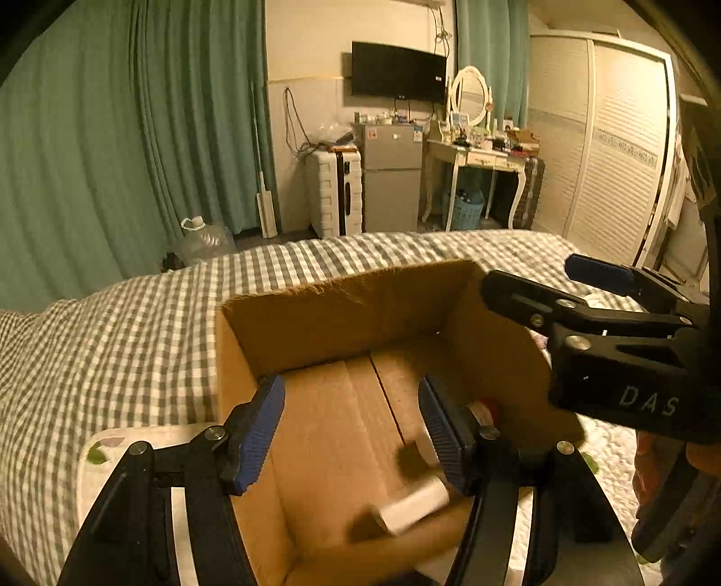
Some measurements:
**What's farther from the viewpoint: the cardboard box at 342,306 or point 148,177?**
point 148,177

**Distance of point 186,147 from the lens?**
around 145.2 cm

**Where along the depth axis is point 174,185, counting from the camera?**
around 156.8 cm

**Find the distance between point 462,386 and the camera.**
around 25.9 cm

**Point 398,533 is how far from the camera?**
around 15.1 cm

